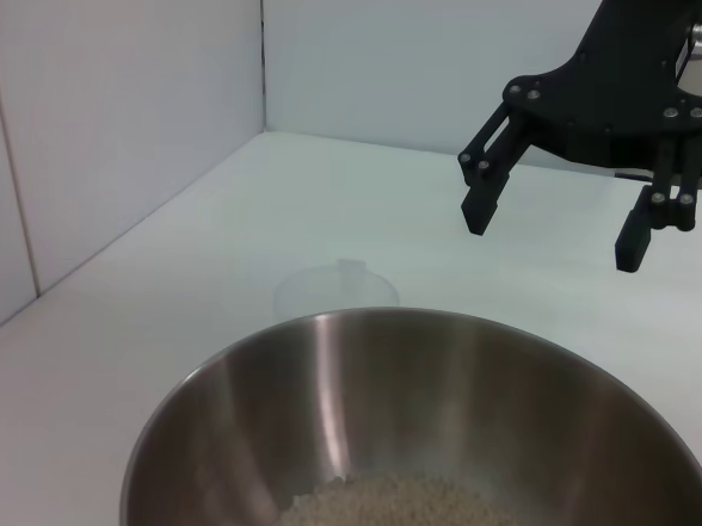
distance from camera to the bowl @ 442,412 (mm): 386
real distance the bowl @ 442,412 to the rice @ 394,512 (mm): 56
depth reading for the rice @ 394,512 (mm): 367
